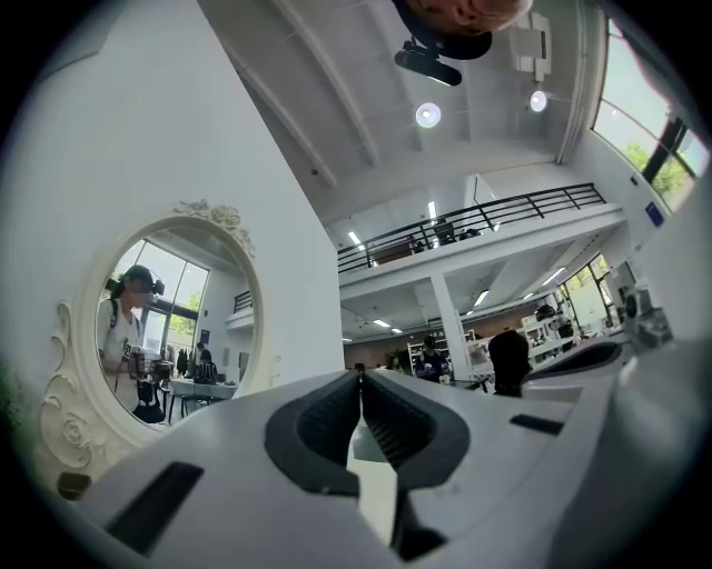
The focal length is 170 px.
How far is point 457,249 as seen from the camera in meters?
2.673

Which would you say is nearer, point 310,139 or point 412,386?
point 412,386

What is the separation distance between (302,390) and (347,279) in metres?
3.344

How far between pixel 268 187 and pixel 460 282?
395.0cm

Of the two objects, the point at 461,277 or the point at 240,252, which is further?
the point at 461,277

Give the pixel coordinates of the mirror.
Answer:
[167,323]

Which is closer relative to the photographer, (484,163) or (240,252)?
(240,252)

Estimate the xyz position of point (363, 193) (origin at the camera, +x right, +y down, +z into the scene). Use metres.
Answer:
(0.128, -2.595, 4.355)

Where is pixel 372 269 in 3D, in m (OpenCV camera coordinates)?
(0.264, -0.322, 3.248)

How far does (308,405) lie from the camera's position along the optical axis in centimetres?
6.0

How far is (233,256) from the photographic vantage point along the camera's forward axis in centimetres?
50.3

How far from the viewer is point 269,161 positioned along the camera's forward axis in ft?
2.491

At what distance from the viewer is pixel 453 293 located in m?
3.978

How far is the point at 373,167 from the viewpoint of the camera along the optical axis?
159.96 inches

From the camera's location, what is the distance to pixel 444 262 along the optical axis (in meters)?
2.752

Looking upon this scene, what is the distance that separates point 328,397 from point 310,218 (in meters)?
1.222

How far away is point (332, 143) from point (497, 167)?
4.476 meters

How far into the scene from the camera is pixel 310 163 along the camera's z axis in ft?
12.399
